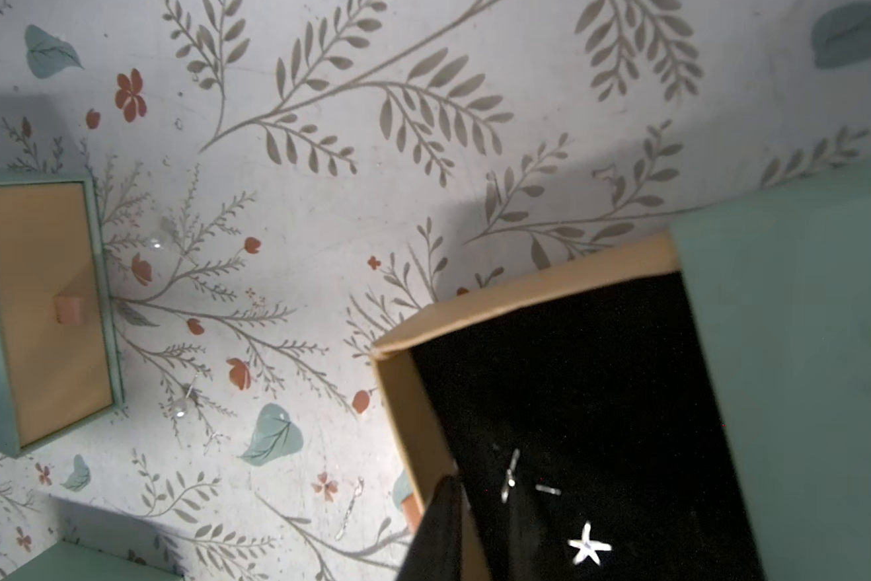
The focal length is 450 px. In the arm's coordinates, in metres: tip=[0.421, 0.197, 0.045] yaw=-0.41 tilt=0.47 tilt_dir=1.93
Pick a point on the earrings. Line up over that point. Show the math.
Earrings: at (589, 545)
Spot straight below the gripper: (515, 456)
Gap right in the picture ≈ 0.019 m
Gap up in the picture ≈ -0.018 m
Picture right, in the arm's axes = (cos(yaw), sin(yaw)) = (cos(-0.41), sin(-0.41)) = (0.917, -0.399)
Picture up, in the arm's axes = (-sin(yaw), cos(yaw)) = (0.399, 0.917)
Move = gap right × picture right + gap up × picture up = 0.019 × (0.917, -0.399) + (-0.018) × (0.399, 0.917) = (0.010, -0.024) m
Goal = tip + move = (0.421, 0.197) + (0.010, -0.024) = (0.431, 0.173) m
Length of the move = √(0.010² + (-0.024)²) = 0.026 m
Lined up before moving (within 0.02 m)? 0.026 ≥ 0.02, so no
